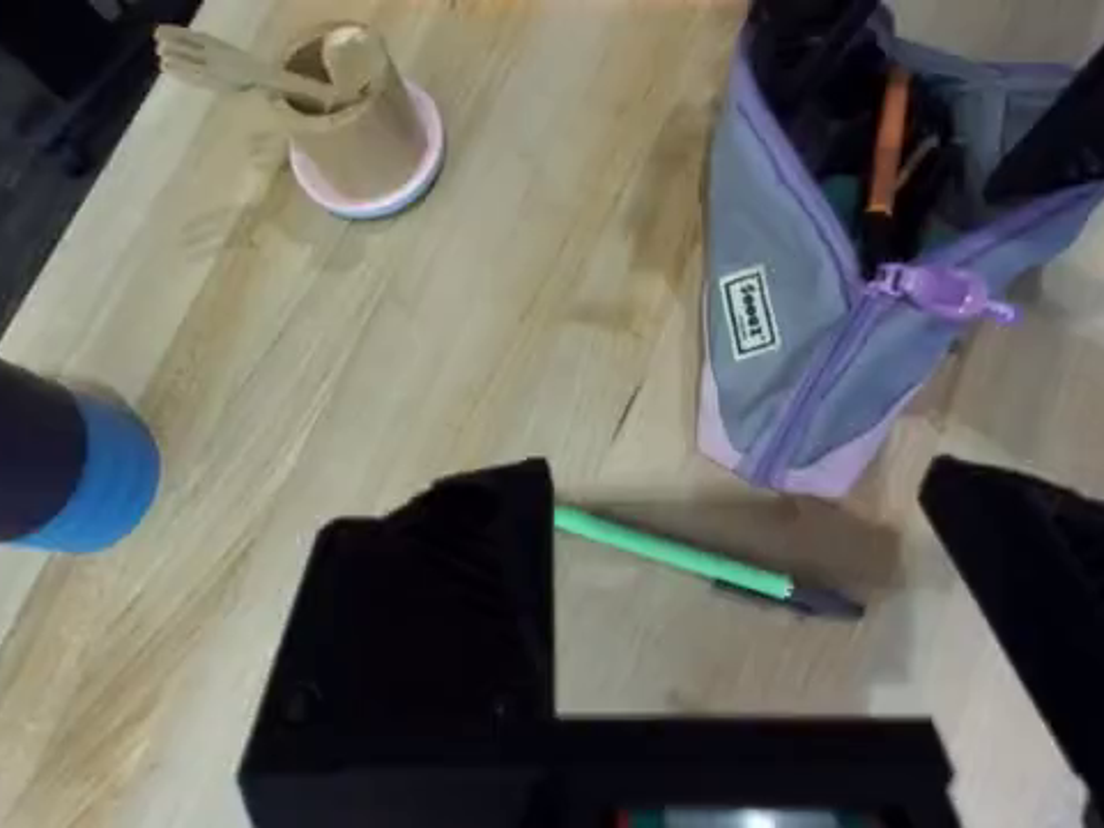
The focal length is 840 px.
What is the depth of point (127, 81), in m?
1.423
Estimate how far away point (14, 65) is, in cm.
149.2
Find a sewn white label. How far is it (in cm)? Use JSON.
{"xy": [746, 284], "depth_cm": 34.7}
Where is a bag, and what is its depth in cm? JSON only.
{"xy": [826, 336], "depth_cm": 31.7}
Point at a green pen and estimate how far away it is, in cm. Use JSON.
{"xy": [734, 576], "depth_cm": 36.8}
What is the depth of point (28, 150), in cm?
145.0
